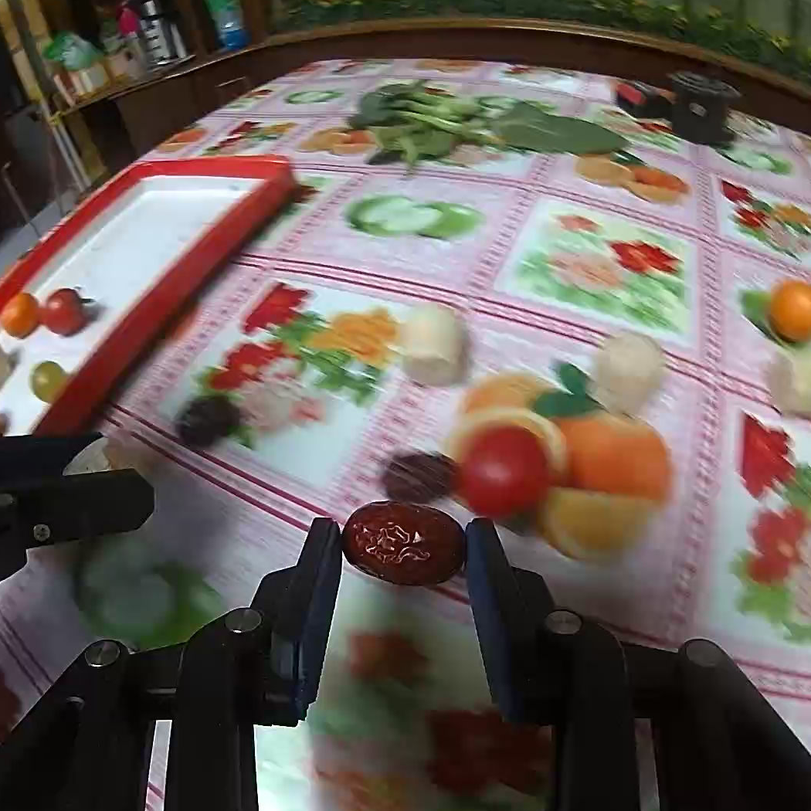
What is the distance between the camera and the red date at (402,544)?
4.6 inches
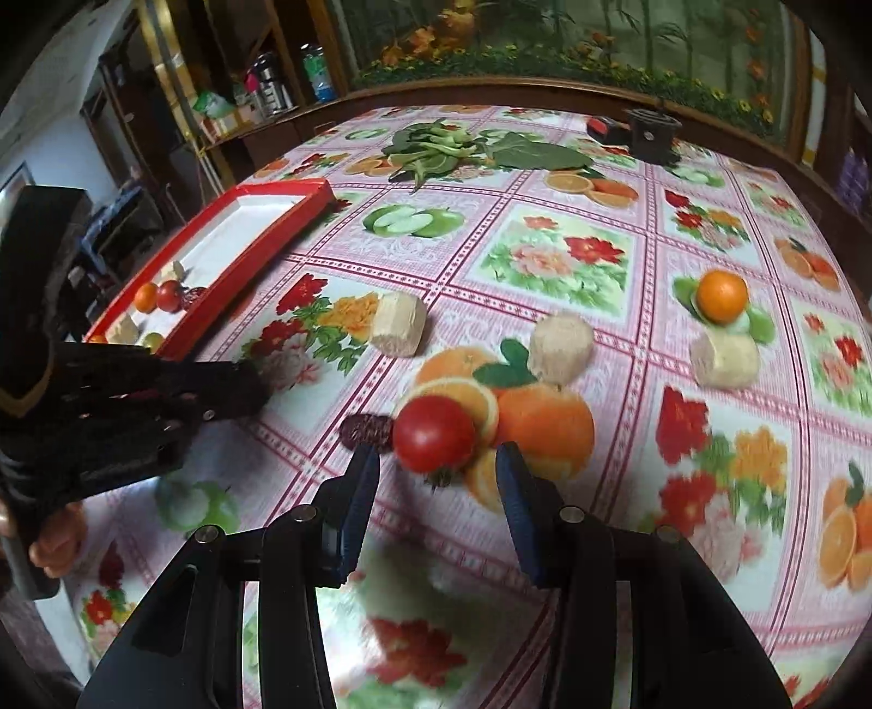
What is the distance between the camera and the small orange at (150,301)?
9.8 inches
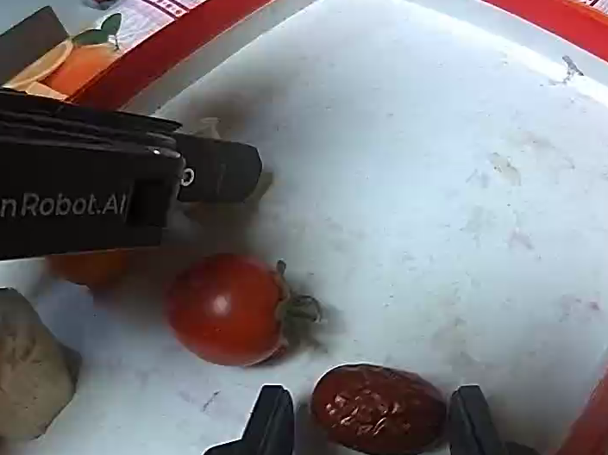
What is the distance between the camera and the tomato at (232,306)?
4.9 inches
